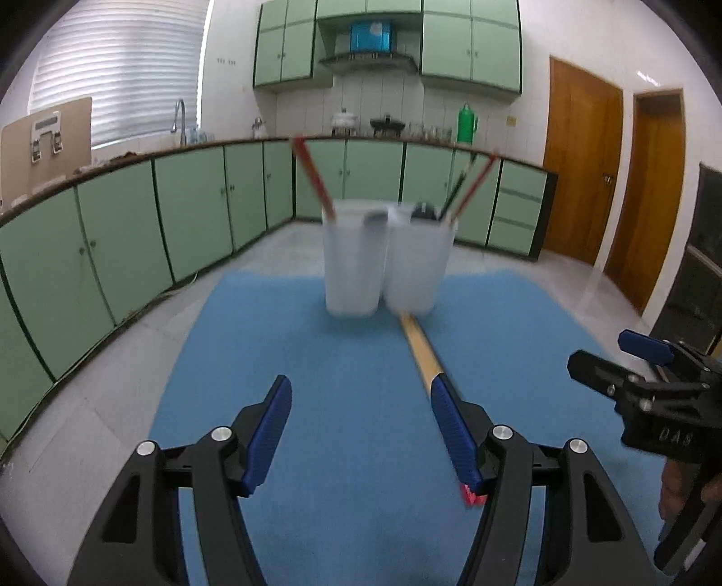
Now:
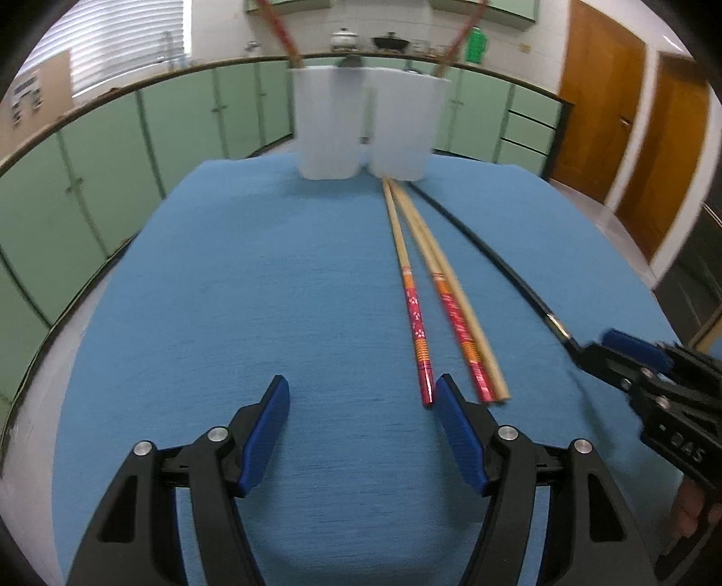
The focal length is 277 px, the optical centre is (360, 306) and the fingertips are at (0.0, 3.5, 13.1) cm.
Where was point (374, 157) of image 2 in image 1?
[392, 295]
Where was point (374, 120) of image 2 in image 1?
[393, 265]
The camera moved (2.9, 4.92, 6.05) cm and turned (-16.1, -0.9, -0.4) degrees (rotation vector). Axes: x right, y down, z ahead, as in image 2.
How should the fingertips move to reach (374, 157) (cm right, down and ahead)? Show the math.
In image 1: (392, 295)
Lens distortion: too large to triangulate
Depth by eye ≈ 25.8 cm
Right of the camera ≈ 1.4 cm
Down from the camera ≈ -15.6 cm
From the fingertips = (right, down, depth) - fingertips = (1.4, -15.6, 25.8) - (0.0, 3.5, 13.1) = (1.4, -19.1, 12.7) cm
Between the fingers? no
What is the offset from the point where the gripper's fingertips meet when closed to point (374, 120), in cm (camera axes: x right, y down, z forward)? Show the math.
In image 1: (393, 265)
Lens distortion: too large to triangulate
Depth by eye ≈ 22.3 cm
Right of the camera ≈ 1.3 cm
Down from the camera ≈ -18.1 cm
From the fingertips = (right, down, depth) - fingertips = (1.3, -18.1, 22.3) - (0.0, 3.5, 13.1) = (1.3, -21.6, 9.2) cm
Between the fingers? no
